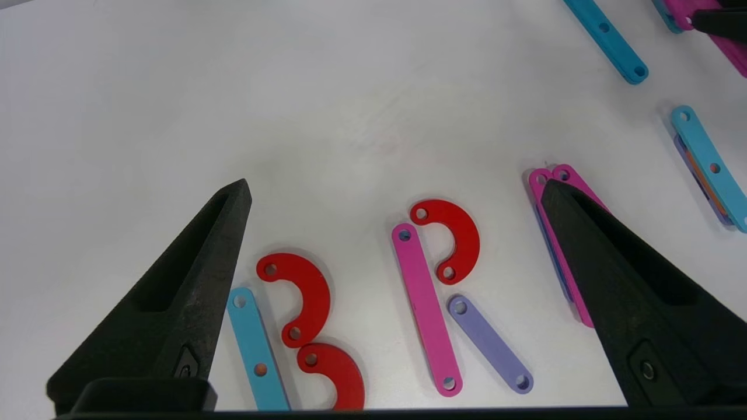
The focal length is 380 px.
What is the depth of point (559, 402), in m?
0.284
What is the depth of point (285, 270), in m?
0.283
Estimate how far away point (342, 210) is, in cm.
30.2
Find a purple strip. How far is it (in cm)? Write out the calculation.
Location: (489, 343)
Endpoints: (451, 297), (529, 391)
Span in the image = √((529 - 451)² + (391 - 297)²) = 122 px
True span ≈ 9.1 cm
Depth = focal length · true span / span in the image = 380 · 9.1 / 122 = 28.3 cm
